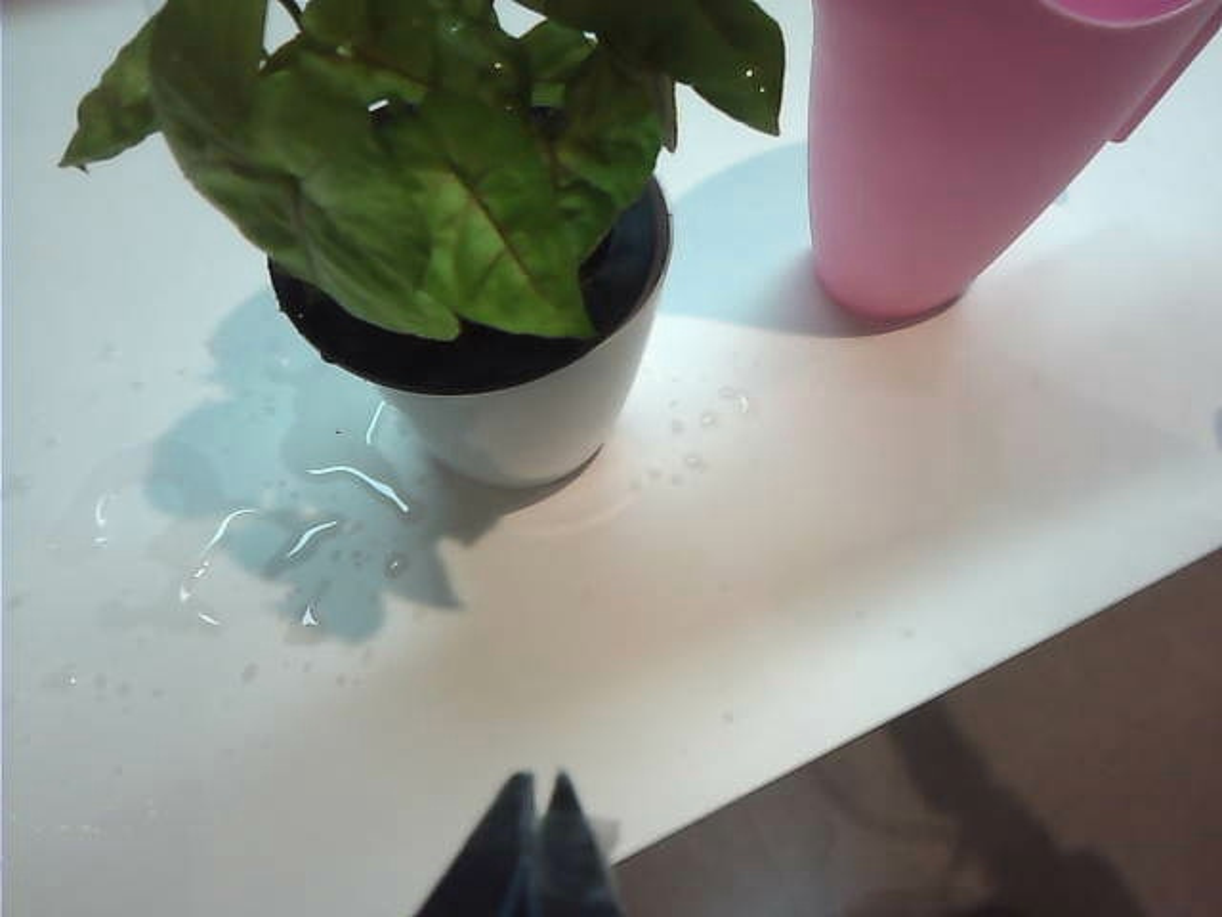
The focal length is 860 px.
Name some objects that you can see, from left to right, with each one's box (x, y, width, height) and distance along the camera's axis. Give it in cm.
1. potted green plant: [61, 0, 722, 485], 19.4 cm
2. pink watering can: [810, 0, 412, 319], 31.1 cm

